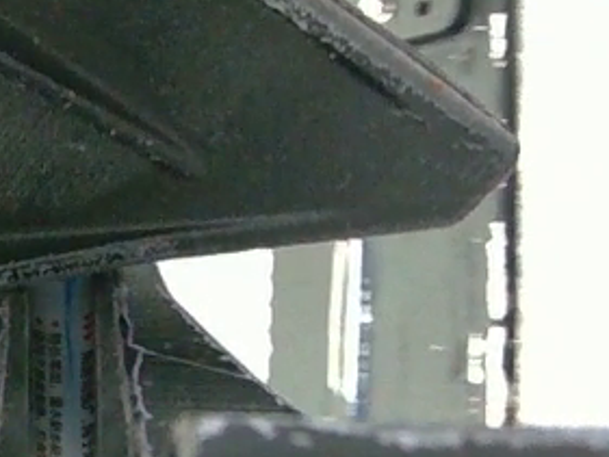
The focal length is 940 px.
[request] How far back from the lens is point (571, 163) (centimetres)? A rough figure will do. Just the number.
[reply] 30
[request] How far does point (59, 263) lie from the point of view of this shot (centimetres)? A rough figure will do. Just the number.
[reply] 10
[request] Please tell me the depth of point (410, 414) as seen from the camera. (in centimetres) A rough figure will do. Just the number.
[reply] 35
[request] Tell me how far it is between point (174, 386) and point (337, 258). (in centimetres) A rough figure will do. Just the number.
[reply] 29
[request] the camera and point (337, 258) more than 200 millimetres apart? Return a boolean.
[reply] true
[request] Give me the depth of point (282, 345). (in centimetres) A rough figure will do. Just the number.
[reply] 40
